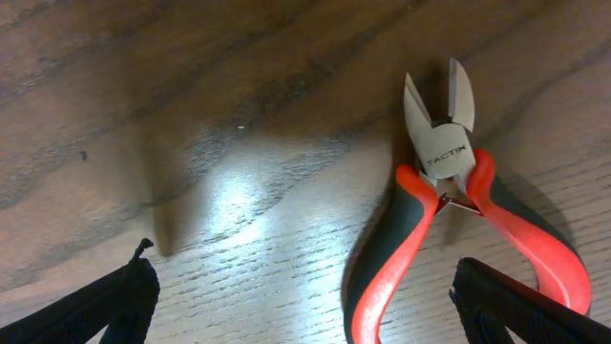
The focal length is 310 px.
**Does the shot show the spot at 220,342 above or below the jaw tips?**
below

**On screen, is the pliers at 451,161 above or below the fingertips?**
above

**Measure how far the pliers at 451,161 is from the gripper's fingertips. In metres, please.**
0.056

